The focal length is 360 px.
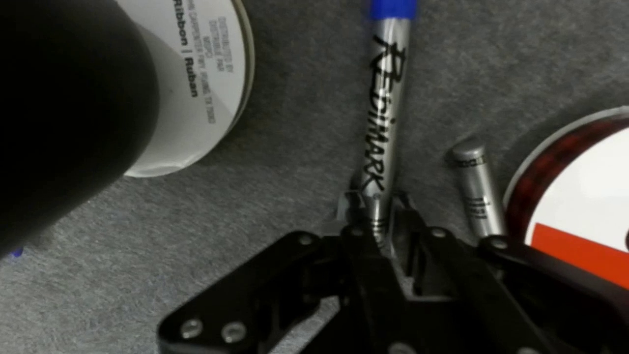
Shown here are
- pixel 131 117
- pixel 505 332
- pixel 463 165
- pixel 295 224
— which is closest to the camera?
pixel 505 332

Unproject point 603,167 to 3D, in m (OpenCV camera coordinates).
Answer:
(0.118, -0.005, 0.147)

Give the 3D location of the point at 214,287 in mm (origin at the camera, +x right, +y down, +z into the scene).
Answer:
(-27, 29, 96)

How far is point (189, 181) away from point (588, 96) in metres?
0.191

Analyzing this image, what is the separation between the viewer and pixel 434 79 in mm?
161

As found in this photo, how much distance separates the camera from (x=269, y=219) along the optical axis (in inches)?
7.36

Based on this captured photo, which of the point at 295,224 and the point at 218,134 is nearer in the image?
the point at 218,134

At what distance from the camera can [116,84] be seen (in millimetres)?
105

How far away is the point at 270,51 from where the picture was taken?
0.159 meters

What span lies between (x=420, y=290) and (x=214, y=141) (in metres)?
0.099

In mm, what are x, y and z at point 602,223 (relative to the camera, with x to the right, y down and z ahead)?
(125, 19, 157)

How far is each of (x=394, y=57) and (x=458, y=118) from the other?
46mm

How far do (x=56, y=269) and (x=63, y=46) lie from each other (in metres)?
0.167

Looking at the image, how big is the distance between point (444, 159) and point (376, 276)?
0.321ft

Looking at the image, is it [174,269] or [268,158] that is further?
[174,269]

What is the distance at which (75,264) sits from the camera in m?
0.200

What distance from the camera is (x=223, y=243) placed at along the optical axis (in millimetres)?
193

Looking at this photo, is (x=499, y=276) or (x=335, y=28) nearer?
(x=499, y=276)

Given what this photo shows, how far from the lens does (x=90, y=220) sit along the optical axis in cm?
19.0

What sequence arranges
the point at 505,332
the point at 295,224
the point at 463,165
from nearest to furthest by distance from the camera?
the point at 505,332
the point at 463,165
the point at 295,224

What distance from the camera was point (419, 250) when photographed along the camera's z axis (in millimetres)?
126

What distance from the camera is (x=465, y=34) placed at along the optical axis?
0.155m

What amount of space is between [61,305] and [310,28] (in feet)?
0.685
